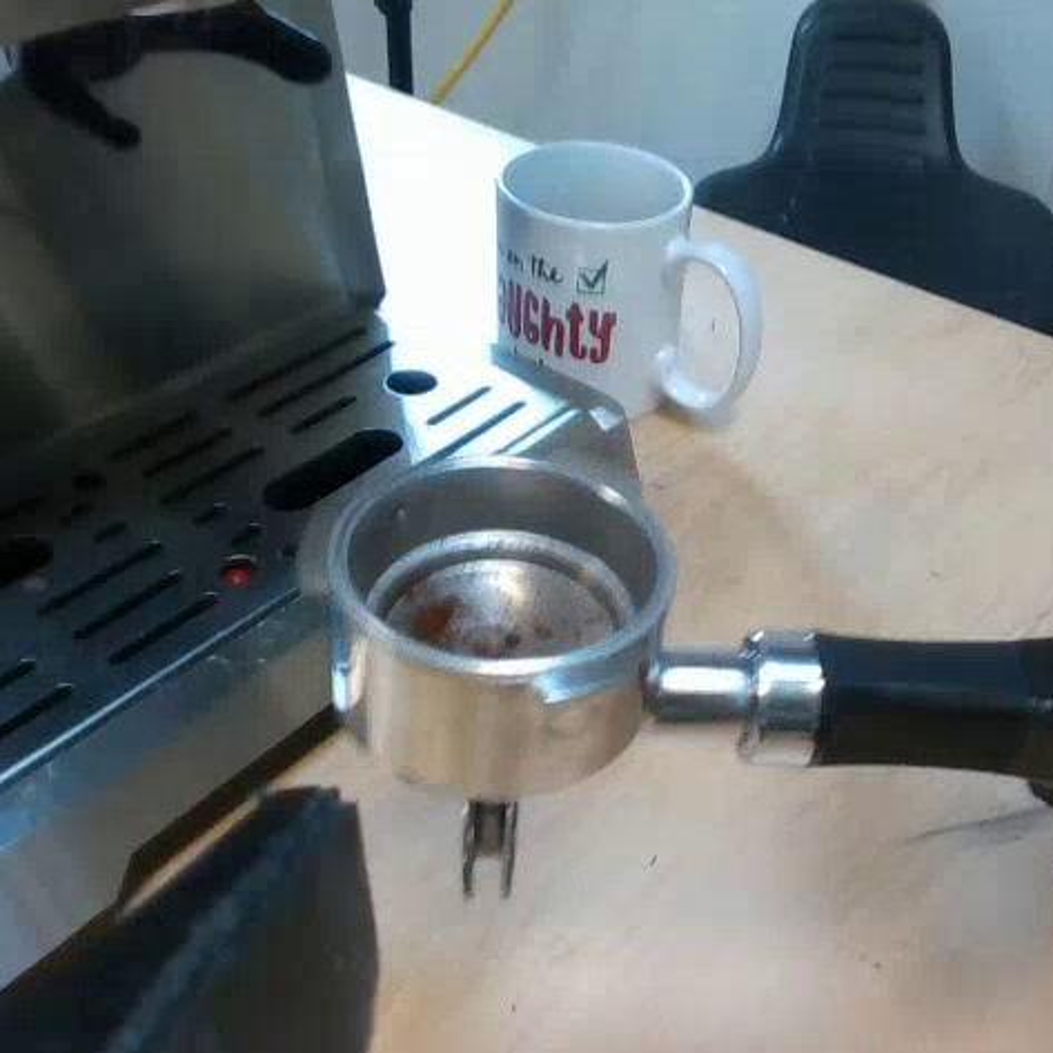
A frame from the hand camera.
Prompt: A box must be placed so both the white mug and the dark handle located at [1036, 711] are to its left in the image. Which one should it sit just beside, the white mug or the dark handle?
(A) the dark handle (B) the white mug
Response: (A)

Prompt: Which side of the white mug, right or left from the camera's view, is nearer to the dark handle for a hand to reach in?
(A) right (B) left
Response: (A)

